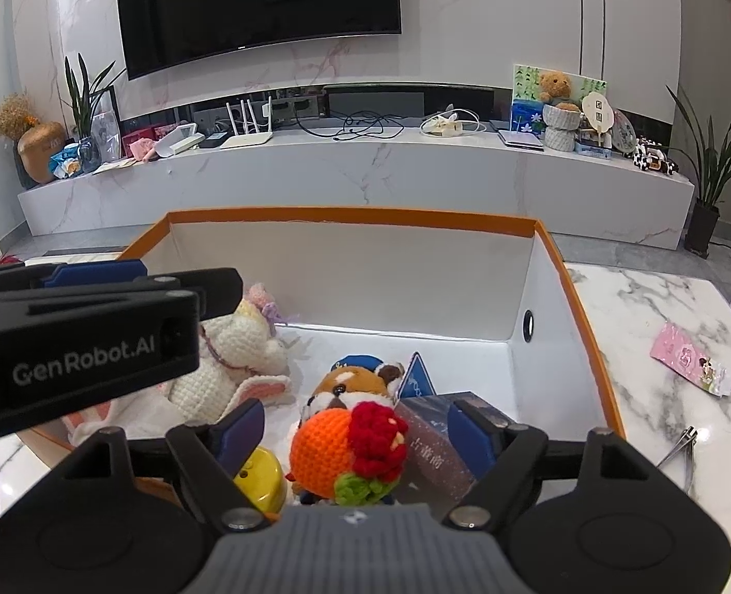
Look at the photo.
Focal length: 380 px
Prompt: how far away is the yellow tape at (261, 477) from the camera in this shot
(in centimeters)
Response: The camera is 20.2 cm from the yellow tape at (261, 477).

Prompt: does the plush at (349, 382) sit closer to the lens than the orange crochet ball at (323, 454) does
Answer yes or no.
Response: No

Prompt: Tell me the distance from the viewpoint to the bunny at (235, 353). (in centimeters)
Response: 24.3 cm from the camera.

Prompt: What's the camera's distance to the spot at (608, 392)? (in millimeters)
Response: Somewhere near 128 mm.

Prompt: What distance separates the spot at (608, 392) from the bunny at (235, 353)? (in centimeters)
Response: ~21.5 cm

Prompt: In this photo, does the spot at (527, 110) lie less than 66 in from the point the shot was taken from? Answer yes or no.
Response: Yes

